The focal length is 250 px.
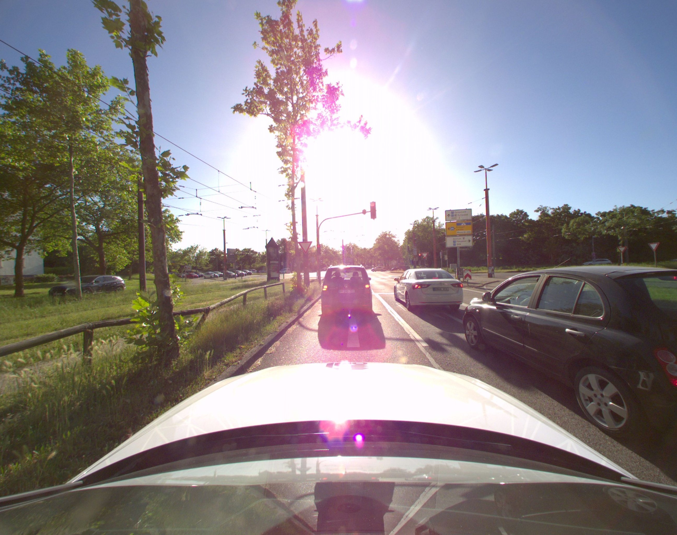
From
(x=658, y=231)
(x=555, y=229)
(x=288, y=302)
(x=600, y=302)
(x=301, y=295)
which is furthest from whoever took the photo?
(x=555, y=229)

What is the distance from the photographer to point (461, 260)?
69.4 metres

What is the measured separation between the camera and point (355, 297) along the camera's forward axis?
8058mm

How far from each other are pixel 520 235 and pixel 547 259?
28.9 ft

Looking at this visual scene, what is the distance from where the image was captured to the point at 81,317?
775cm

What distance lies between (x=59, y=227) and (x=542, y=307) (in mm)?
36717

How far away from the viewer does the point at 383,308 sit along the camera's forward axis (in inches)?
370

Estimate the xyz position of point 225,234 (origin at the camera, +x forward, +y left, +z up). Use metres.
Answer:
(51.48, 24.01, 6.38)

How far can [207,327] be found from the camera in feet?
17.3

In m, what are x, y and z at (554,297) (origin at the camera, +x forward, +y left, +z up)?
(3.23, -2.70, -0.40)

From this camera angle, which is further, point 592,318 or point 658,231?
point 658,231

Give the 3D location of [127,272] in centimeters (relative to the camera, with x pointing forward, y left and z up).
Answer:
(5368, 4576, -141)

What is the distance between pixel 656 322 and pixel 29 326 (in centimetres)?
1232

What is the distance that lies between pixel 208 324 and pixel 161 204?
8.37 ft

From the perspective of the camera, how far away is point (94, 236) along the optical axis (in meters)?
29.7

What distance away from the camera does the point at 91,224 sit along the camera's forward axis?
2305 cm

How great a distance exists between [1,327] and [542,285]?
1309 centimetres

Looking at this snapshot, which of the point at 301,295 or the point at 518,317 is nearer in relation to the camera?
the point at 518,317

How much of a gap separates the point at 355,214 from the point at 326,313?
10441mm

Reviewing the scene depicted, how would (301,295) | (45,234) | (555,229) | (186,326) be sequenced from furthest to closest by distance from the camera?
1. (555,229)
2. (45,234)
3. (301,295)
4. (186,326)

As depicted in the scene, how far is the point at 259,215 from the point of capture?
72.6 ft

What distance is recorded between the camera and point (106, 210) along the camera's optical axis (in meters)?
23.0

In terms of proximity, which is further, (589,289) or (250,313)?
(250,313)
